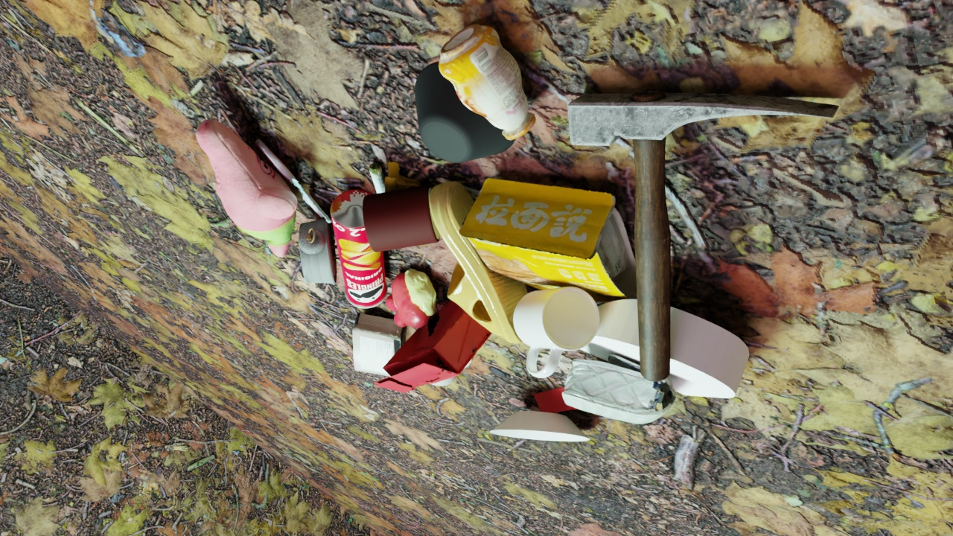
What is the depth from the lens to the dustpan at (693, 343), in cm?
85.6
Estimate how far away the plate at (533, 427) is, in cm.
120.6
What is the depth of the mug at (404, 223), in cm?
87.8
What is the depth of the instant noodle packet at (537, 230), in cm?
81.6
